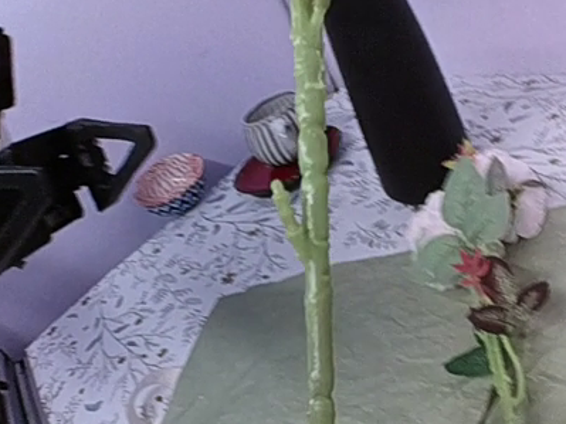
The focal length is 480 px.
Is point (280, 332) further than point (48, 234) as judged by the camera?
Yes

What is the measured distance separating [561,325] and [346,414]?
0.492ft

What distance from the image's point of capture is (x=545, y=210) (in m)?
0.358

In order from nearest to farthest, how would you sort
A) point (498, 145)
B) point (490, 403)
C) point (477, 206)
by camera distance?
point (490, 403), point (477, 206), point (498, 145)

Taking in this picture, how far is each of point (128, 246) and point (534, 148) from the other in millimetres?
588

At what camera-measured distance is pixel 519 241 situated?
345mm

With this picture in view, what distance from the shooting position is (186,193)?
26.48 inches

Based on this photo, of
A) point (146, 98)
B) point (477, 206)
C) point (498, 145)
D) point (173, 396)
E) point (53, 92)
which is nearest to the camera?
point (477, 206)

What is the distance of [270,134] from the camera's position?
60.2cm

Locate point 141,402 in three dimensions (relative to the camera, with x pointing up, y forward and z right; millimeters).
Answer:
(-168, 397, -129)

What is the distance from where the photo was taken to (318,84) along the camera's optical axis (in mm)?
92

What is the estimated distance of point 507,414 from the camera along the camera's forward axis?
0.766 feet

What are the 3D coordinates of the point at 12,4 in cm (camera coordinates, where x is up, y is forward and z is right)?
(29.3, 56.9, -38.5)

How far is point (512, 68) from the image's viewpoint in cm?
59.3

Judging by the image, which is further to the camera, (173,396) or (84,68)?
(84,68)

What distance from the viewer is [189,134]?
76.7 cm

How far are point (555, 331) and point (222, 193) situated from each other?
20.09 inches

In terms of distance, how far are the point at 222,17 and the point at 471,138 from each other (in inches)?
18.56

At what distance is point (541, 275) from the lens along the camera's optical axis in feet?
1.007

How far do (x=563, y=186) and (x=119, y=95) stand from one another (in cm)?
60.5

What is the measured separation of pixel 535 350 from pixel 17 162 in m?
0.342

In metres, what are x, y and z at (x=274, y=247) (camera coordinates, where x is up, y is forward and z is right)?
(-0.037, 0.510, -0.009)

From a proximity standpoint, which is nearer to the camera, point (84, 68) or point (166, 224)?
point (84, 68)
